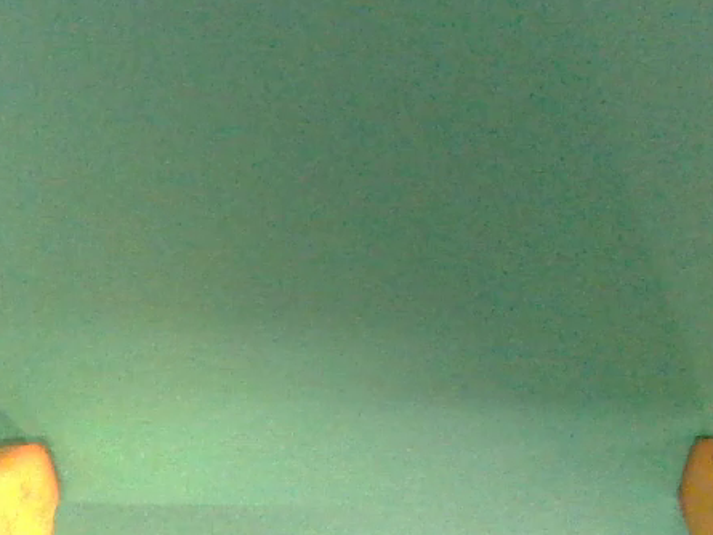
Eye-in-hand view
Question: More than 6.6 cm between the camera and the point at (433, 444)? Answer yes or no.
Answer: yes

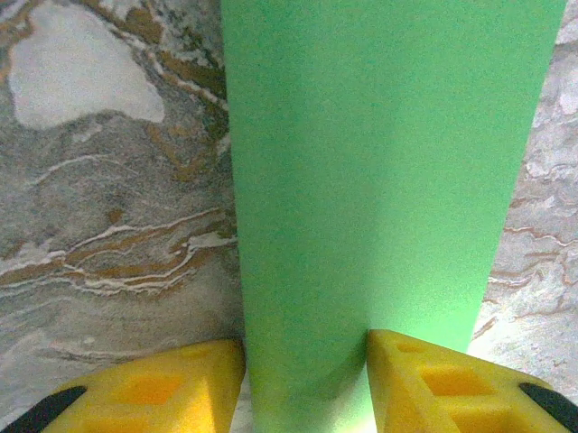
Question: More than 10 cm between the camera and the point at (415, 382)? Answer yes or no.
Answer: no

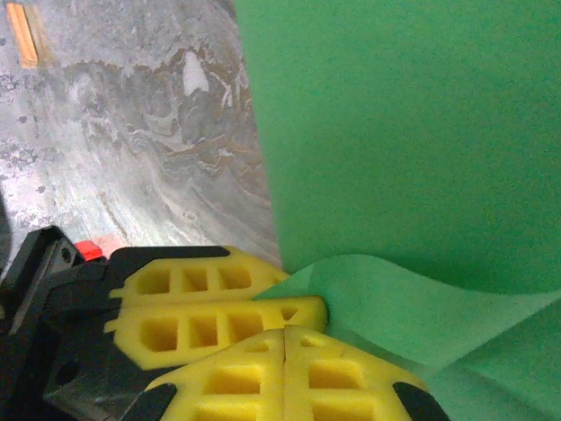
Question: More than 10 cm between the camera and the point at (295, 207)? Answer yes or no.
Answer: yes

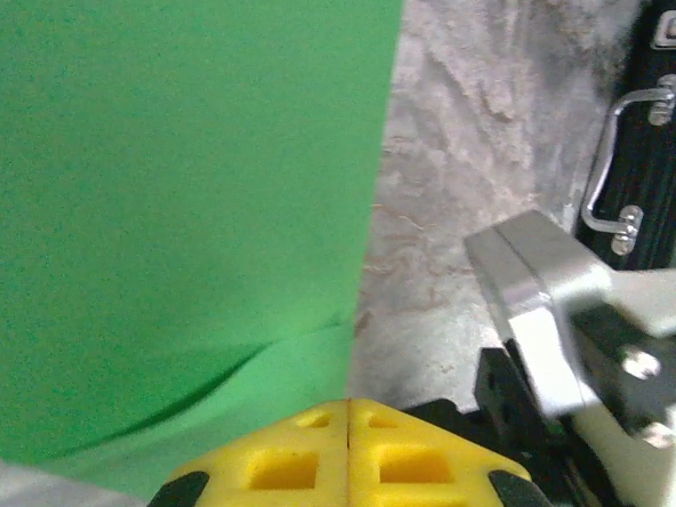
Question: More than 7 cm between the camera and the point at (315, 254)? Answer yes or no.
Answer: yes

